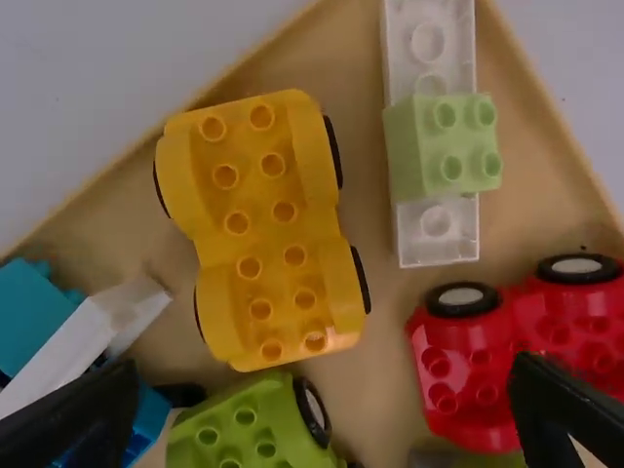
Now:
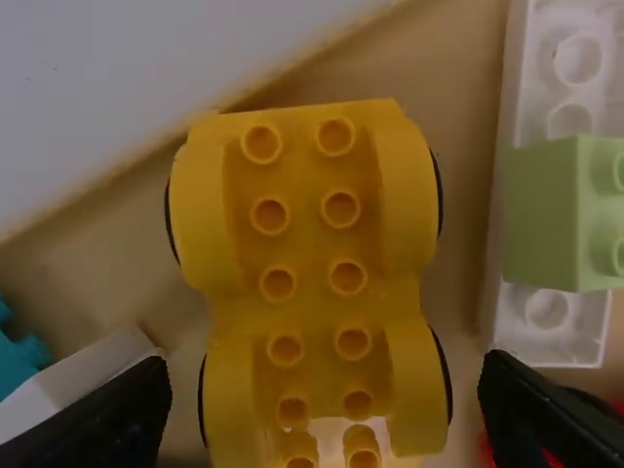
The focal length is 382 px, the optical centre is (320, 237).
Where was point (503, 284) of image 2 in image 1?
[398, 206]
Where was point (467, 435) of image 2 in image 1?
[398, 325]
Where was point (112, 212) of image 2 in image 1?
[120, 192]
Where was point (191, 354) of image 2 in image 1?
[189, 288]
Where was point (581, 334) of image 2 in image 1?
[463, 237]
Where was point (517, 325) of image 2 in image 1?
[414, 236]
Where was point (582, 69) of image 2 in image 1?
[432, 49]
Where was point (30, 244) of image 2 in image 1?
[66, 222]
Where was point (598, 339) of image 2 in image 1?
[473, 239]
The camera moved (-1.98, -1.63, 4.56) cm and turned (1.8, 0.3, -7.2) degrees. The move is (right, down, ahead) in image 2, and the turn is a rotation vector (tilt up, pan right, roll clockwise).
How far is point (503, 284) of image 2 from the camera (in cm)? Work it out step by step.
In image 1: (398, 206)
Lens distortion: small
Without the rotation = (398, 206) rotated by (-1.8, -0.3, 7.2) degrees = (398, 228)
Shift in x = 398 - 503 = -105 px
Pixels from centre = 398 - 320 = 78 px
Depth = (focal length · move right - pixels from centre · move ahead) / shift = (382 · (-1.98) - 78 · 4.56) / (-105) = (-756.36 - 355.68) / (-105) = -1112.04 / (-105) = 10.6 cm
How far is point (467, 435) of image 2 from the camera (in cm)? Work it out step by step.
In image 1: (398, 325)
Lens distortion: small
Without the rotation = (398, 325) rotated by (-1.8, -0.3, 7.2) degrees = (384, 347)
Shift in y = 347 - 435 = -88 px
Pixels from centre = 347 - 237 = 110 px
Depth = (focal length · move down - pixels from centre · move ahead) / shift = (382 · (-1.63) - 110 · 4.56) / (-88) = (-622.66 - 501.6) / (-88) = -1124.26 / (-88) = 12.8 cm
